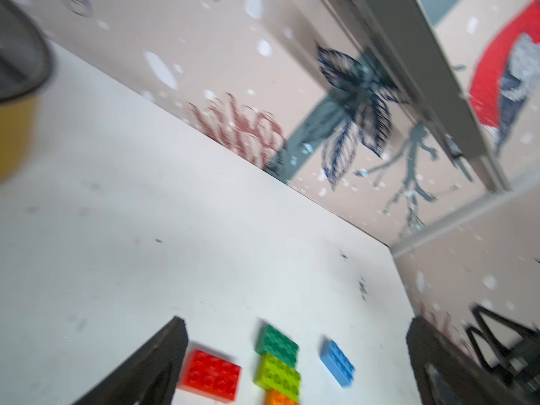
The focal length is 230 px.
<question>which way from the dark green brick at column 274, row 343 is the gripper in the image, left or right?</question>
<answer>Right</answer>
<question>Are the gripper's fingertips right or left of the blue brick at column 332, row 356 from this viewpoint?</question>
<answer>Left</answer>
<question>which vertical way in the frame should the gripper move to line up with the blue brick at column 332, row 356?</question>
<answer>Down</answer>
